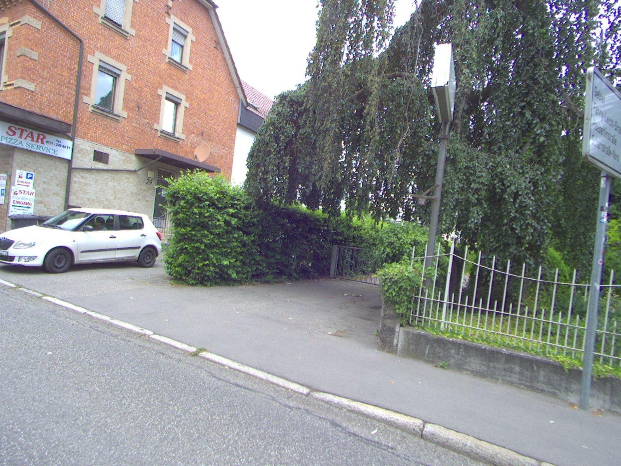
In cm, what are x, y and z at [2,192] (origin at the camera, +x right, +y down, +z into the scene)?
(-945, -119, 1135)

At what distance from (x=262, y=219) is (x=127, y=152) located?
7.51 metres

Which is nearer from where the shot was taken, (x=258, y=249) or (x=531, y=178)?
(x=531, y=178)

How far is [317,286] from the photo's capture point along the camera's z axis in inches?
457

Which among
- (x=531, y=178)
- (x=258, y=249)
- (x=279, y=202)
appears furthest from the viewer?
(x=279, y=202)

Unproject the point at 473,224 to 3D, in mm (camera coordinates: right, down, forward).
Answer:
(3284, -159, 7946)

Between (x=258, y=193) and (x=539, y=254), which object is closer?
(x=539, y=254)

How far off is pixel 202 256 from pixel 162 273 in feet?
6.50

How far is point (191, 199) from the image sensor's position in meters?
8.45

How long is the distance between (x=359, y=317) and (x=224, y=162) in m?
13.8

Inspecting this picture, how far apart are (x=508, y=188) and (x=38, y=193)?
43.5ft

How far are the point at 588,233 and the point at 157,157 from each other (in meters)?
14.3

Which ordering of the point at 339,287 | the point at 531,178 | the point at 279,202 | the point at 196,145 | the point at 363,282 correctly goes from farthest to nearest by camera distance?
the point at 196,145
the point at 363,282
the point at 339,287
the point at 279,202
the point at 531,178

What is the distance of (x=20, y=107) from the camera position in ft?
37.1

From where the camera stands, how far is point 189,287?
28.0 feet

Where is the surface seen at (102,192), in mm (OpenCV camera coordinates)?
(-7674, -1423, 13771)

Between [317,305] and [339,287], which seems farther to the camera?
[339,287]

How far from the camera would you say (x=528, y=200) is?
747 cm

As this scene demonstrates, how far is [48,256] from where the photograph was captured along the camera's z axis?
8.21 metres

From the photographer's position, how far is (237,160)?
20.7 metres

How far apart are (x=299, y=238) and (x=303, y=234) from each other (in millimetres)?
378

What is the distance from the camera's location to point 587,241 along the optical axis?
8613mm

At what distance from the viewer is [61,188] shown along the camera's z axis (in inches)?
492
